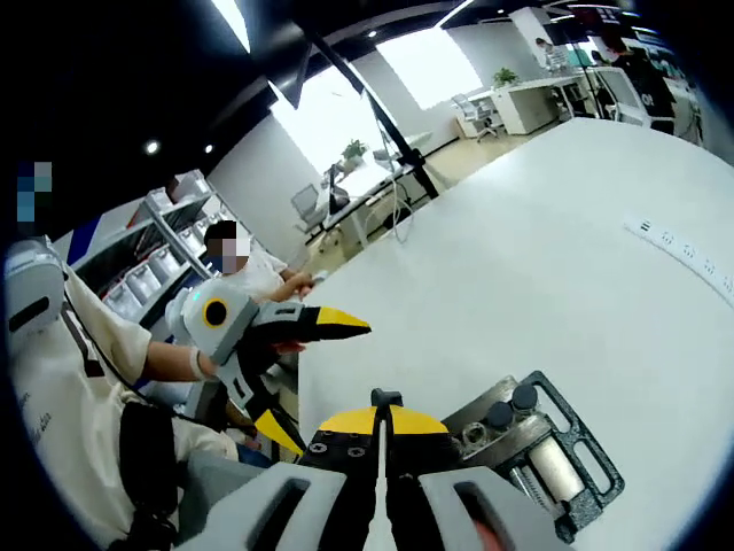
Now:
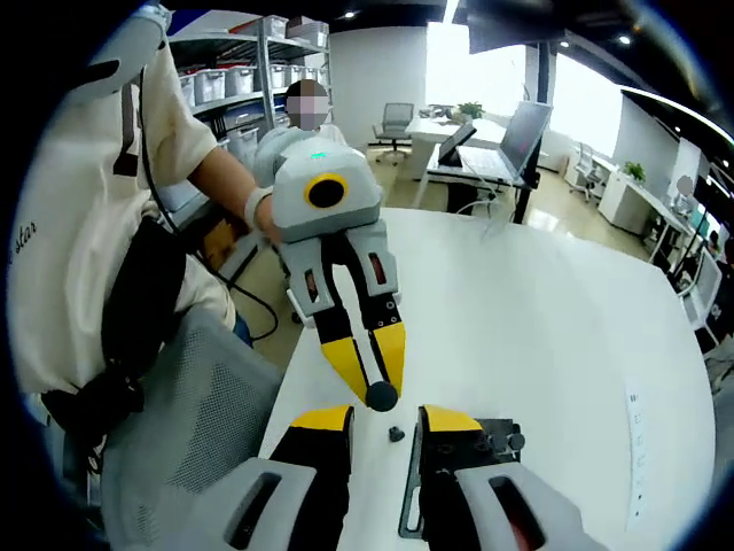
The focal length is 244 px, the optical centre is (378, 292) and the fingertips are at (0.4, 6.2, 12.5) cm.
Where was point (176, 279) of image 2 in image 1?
[168, 438]
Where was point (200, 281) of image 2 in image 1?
[188, 432]
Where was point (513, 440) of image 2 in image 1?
[518, 398]
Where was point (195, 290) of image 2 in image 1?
[187, 440]
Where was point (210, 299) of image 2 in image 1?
[205, 442]
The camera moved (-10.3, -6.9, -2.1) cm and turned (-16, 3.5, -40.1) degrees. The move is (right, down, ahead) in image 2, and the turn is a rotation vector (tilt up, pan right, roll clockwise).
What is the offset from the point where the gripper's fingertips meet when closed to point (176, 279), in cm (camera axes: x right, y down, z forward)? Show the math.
In image 1: (168, 438)
Lens distortion: too large to triangulate
Depth ≈ 19.8 cm
Right of the camera ≈ -22.1 cm
Down from the camera ≈ -1.4 cm
From the fingertips = (right, down, depth) − fingertips = (-22.1, -1.4, 19.8) − (0.4, 6.2, 12.5) = (-22.5, -7.6, 7.3) cm
Between the fingers? no
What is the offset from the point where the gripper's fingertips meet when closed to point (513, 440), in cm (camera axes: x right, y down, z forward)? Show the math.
In image 1: (518, 398)
Lens distortion: too large to triangulate
Depth ≈ 18.5 cm
Right of the camera ≈ 13.6 cm
Down from the camera ≈ 14.9 cm
From the fingertips = (right, down, depth) − fingertips = (13.6, 14.9, 18.5) − (0.4, 6.2, 12.5) = (13.2, 8.7, 6.0) cm
Between the fingers? no
